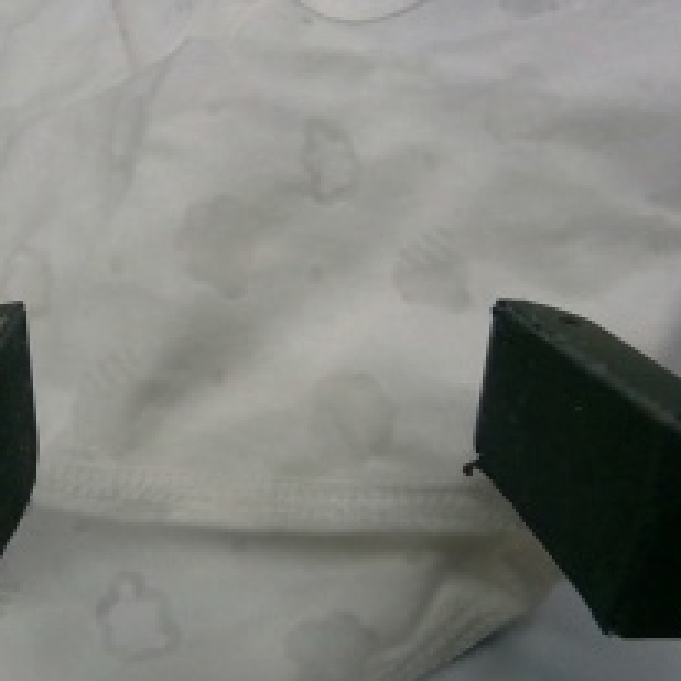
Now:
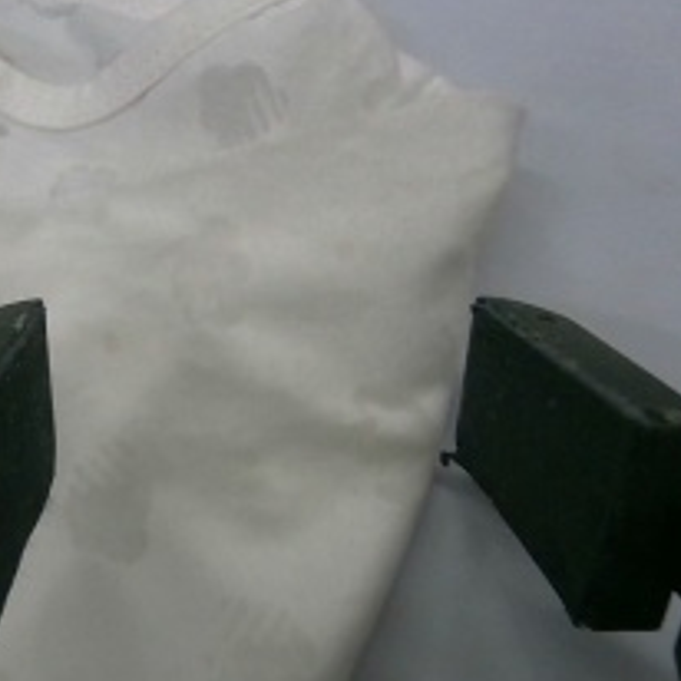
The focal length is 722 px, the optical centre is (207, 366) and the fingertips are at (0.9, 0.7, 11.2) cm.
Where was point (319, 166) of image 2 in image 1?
[615, 29]
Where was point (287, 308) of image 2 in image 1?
[592, 129]
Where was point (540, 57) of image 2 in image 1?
out of view
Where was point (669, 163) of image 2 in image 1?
out of view
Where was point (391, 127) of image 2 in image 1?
out of view
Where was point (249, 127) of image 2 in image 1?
[551, 1]
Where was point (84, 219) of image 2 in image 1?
[410, 68]
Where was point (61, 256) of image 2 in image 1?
[389, 95]
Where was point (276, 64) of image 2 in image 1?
out of view
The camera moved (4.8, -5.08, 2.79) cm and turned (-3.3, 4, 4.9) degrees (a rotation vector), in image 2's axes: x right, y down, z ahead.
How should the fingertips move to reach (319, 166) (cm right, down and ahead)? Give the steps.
Same point in image 1: (615, 29)
Lens distortion: small
With the camera's turn undone = (615, 29) rotated by (3.3, -4, -4.9) degrees = (531, -42)
Disparity in x = 531 − 319 = 212 px
Pixels from centre = 531 − 207 = 324 px
Depth = (focal length × move right − pixels from centre × move ahead) / disparity = (722 × 4.8 − 324 × 2.79) / 212 = (3465.6 − 903.96) / 212 = 2561.64 / 212 = 12.1 cm
Right of the camera = (x − centre x) × depth / focal length = (319 − 207) × 12.1 / 722 = 1.9 cm
Down from the camera = (y − centre y) × depth / focal length = (166 − 366) × 12.1 / 722 = -3.4 cm
From the fingertips = (right, down, depth) − fingertips = (1.9, -3.4, 12.1) − (0.9, 0.7, 11.2) = (1.0, -4.1, 0.9) cm
Between the fingers? no
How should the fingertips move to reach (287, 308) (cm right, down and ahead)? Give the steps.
Same point in image 1: (592, 129)
Lens distortion: small
With the camera's turn undone = (592, 129) rotated by (3.3, -4, -4.9) degrees = (514, 61)
Disparity in y = 61 − 308 = -247 px
Pixels from centre = 61 − 366 = -305 px
Depth = (focal length × move down − pixels from centre × move ahead) / disparity = (722 × (-5.08) − (-305) × 2.79) / (-247) = (-3667.76 − (-850.95)) / (-247) = -2816.81 / (-247) = 11.4 cm
Right of the camera = (x − centre x) × depth / focal length = (287 − 207) × 11.4 / 722 = 1.3 cm
Down from the camera = (y − centre y) × depth / focal length = (308 − 366) × 11.4 / 722 = -0.9 cm
From the fingertips = (right, down, depth) − fingertips = (1.3, -0.9, 11.4) − (0.9, 0.7, 11.2) = (0.4, -1.6, 0.2) cm
Between the fingers? maybe
